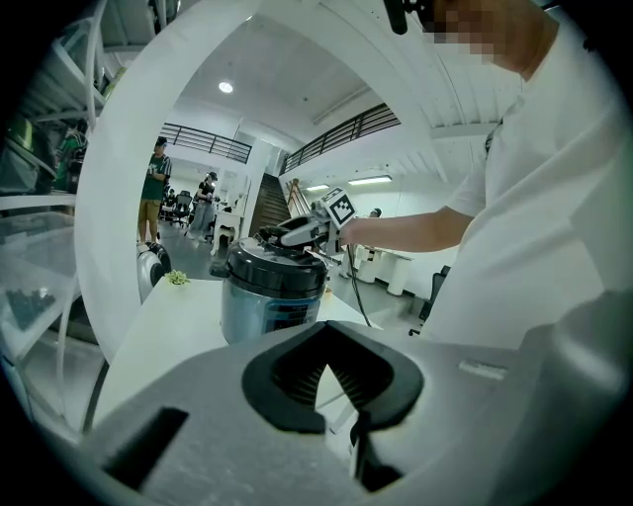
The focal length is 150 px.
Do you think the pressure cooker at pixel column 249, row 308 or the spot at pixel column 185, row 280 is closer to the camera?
pressure cooker at pixel column 249, row 308

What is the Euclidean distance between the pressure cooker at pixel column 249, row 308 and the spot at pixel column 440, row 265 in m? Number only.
3.16

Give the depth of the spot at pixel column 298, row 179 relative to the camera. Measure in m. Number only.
4.80

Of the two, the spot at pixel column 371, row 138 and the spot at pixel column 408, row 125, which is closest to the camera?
spot at pixel column 408, row 125

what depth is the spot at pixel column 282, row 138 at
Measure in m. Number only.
5.60

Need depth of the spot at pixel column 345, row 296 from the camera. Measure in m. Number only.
2.15

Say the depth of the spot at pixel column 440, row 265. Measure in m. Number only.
2.33

